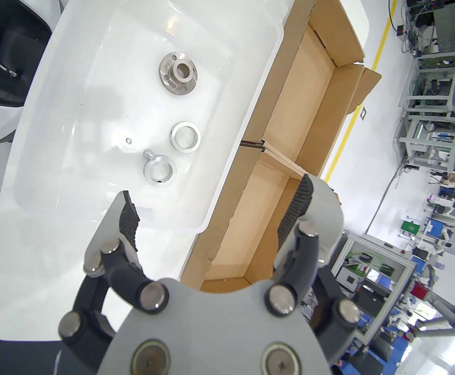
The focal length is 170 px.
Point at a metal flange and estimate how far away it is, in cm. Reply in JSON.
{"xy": [178, 72], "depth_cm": 23.4}
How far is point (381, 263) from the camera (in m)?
2.025
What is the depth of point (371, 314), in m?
2.317
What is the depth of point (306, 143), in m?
0.439
